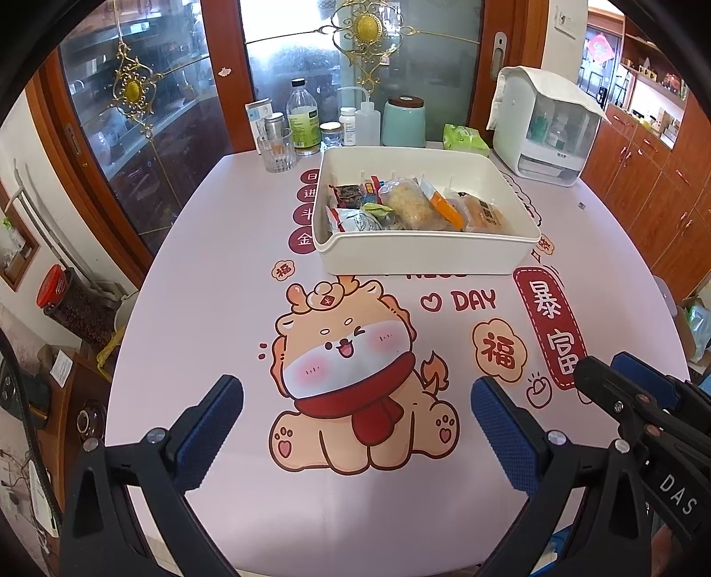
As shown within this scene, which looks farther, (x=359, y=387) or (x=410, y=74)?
(x=410, y=74)

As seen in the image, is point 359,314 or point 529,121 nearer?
point 359,314

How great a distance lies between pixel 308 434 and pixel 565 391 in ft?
1.098

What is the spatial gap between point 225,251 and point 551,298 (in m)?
0.546

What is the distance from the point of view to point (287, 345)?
12.94 inches

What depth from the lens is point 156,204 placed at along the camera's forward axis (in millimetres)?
810

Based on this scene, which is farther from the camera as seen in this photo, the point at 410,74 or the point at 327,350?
the point at 410,74

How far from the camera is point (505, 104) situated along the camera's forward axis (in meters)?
0.480

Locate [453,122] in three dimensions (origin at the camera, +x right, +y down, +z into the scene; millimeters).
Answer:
(290, -521, 636)

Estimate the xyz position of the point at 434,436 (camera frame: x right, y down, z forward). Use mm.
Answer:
(87, 147, 261)

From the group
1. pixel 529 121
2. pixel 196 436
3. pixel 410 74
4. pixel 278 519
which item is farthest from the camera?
pixel 410 74

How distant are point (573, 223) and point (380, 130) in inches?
20.55

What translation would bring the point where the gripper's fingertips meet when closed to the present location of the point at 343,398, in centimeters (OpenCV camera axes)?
(-1.1, 7.4, 16.0)

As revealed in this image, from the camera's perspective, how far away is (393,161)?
0.459m

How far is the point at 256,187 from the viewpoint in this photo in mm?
536

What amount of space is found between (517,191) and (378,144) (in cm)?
35.9

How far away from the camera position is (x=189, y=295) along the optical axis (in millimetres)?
377

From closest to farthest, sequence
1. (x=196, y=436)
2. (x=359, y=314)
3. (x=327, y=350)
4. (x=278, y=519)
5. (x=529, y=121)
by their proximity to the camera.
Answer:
1. (x=196, y=436)
2. (x=278, y=519)
3. (x=327, y=350)
4. (x=359, y=314)
5. (x=529, y=121)

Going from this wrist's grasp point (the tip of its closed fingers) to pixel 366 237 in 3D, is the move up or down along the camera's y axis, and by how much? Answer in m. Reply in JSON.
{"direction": "up", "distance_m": 0.108}

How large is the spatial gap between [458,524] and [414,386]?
17.4cm

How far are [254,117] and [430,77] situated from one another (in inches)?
18.68

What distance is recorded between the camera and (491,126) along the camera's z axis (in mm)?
565

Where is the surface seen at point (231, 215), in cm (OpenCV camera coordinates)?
(-24.0, -16.8, 48.1)

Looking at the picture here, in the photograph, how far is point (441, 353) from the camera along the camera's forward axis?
0.316 metres

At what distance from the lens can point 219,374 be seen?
30.6 centimetres

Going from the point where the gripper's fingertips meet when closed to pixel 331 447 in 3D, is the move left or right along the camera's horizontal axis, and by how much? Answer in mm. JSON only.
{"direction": "left", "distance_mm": 23}

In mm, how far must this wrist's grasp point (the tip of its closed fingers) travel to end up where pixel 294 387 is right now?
192
